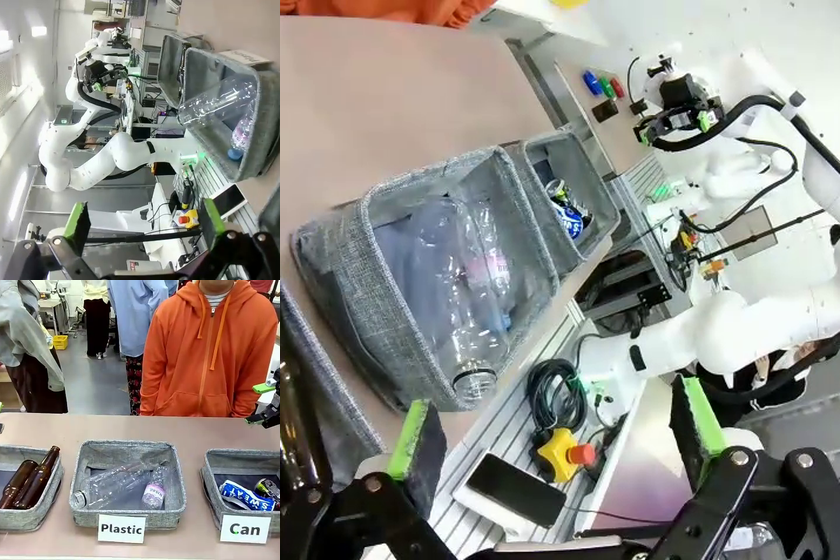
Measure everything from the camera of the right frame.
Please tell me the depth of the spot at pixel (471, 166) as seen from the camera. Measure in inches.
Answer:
19.4 inches or so.
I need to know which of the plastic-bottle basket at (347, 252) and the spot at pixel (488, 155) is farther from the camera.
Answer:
It would be the spot at pixel (488, 155).
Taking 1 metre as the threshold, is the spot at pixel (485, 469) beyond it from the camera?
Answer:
Nope
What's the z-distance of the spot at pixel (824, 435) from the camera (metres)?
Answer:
Roughly 2.461 metres from the viewpoint.
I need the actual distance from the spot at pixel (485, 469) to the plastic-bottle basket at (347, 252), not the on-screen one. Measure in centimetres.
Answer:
About 43.8 centimetres apart.
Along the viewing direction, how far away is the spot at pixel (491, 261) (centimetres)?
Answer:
59.2 centimetres or so.
